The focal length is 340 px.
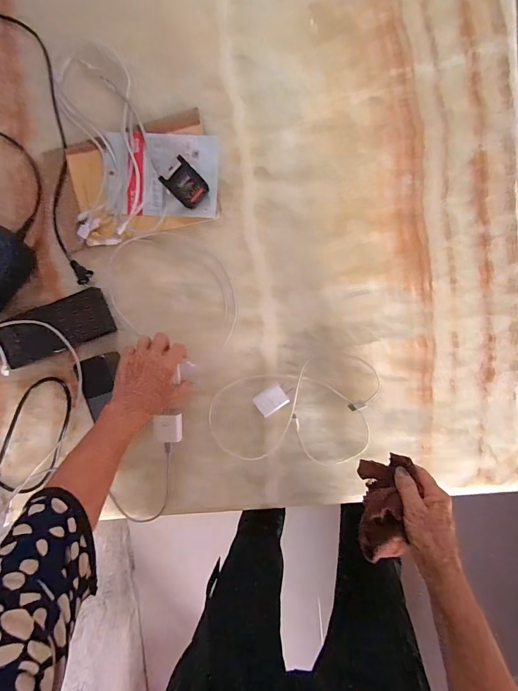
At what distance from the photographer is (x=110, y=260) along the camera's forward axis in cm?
53.1

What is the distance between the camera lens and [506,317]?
51.1cm

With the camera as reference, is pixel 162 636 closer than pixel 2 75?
No

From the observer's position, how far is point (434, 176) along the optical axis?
1.637 ft

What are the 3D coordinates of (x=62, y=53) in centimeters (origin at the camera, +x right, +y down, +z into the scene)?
(-29.2, -43.4, 51.2)

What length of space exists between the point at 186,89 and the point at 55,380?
1.611ft

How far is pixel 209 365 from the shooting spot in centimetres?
54.0

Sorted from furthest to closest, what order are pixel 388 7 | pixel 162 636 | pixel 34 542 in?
1. pixel 162 636
2. pixel 388 7
3. pixel 34 542

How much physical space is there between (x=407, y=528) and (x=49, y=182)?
2.262 feet

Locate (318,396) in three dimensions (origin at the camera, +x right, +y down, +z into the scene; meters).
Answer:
(0.094, 0.080, 0.543)

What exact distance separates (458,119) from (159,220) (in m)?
0.457

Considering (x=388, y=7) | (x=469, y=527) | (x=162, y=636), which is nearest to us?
(x=388, y=7)

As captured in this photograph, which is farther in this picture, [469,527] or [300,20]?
[469,527]

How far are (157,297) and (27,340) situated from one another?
0.214 m

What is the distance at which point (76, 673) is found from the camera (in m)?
0.801

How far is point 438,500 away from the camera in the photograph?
0.407 metres

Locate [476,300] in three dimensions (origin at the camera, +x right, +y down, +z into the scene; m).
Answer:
(0.324, -0.067, 0.513)

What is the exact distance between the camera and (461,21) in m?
0.482

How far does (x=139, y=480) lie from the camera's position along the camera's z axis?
562 mm

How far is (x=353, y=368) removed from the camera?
0.534 meters

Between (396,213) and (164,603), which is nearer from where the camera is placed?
(396,213)

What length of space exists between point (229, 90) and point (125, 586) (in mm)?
1294

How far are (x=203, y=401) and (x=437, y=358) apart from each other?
366 millimetres
